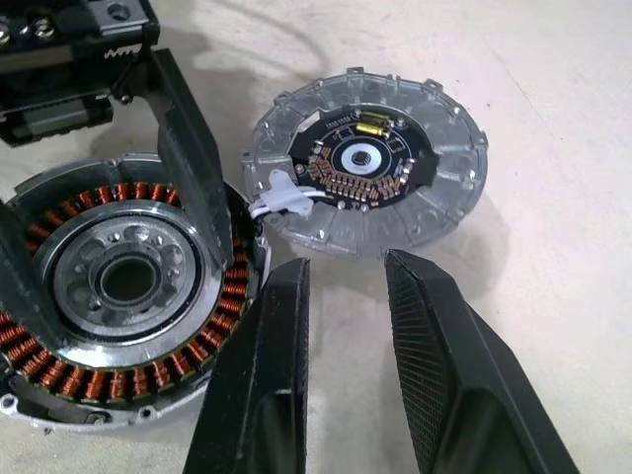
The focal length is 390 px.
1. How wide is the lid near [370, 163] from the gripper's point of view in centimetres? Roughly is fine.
9 centimetres
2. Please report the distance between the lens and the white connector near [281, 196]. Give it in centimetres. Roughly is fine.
14 centimetres
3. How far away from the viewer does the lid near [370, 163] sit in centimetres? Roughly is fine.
15 centimetres
